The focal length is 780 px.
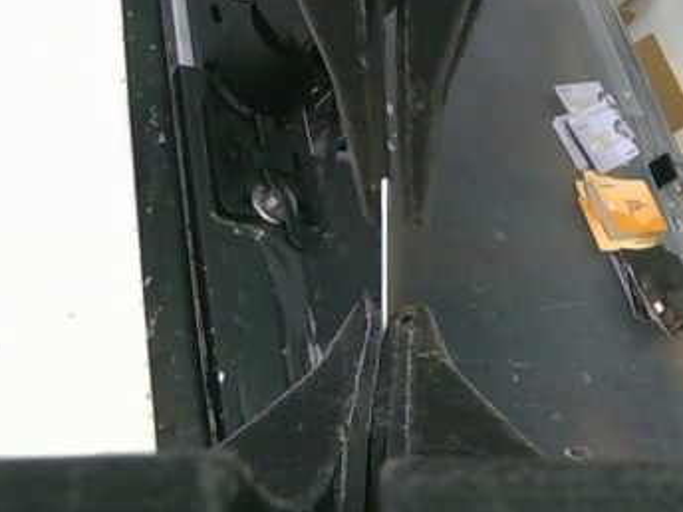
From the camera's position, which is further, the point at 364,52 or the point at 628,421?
the point at 628,421

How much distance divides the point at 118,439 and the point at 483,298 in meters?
0.275

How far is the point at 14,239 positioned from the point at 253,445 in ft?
1.128

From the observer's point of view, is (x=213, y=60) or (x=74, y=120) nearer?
(x=74, y=120)

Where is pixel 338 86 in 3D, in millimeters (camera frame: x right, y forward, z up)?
(0, 151, 33)

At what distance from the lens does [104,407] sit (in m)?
0.378

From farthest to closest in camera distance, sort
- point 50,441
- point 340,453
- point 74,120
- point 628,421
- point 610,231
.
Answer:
point 610,231 > point 628,421 > point 74,120 > point 50,441 > point 340,453

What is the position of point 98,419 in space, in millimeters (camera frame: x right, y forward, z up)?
(-110, 374, -75)

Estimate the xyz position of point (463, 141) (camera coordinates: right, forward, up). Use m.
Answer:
(0.100, 0.624, 0.093)

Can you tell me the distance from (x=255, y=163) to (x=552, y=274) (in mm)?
262

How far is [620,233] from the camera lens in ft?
2.191

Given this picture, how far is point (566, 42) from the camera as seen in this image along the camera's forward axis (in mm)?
814

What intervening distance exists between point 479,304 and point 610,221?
19.7 cm

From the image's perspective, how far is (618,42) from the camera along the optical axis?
0.870 m

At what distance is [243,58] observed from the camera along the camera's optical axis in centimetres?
47.7

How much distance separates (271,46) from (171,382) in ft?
0.655

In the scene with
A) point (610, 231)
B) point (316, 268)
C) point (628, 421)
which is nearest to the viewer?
point (316, 268)

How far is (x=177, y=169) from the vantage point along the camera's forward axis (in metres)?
0.465

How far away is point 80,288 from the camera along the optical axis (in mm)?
399

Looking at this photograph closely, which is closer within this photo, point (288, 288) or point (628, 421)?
point (288, 288)

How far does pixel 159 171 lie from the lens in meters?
0.458

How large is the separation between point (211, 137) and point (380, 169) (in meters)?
0.329

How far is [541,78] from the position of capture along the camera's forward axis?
2.444ft
